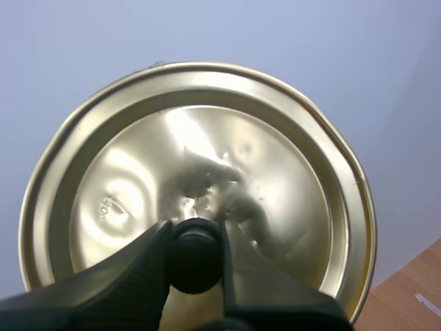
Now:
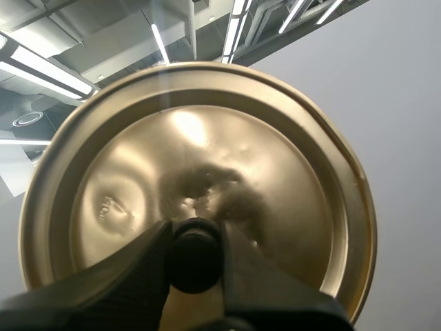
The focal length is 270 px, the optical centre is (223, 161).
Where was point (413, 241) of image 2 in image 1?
hidden
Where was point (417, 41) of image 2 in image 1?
out of view
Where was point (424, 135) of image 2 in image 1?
[367, 35]
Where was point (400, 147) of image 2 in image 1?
[341, 48]
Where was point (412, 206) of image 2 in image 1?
[347, 114]
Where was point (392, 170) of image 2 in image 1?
[331, 75]
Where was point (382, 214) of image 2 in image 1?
hidden
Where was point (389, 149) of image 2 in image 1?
[330, 50]
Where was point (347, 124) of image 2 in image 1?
[287, 18]
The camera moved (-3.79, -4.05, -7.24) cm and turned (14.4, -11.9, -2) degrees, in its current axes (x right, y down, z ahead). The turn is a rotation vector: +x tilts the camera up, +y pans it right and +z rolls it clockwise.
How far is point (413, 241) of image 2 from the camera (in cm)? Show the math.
Same point in image 1: hidden, so can't triangulate
Depth by eye ≈ 44.2 cm
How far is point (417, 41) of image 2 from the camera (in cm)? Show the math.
Same point in image 1: out of view, so can't triangulate
Depth by eye ≈ 51.2 cm
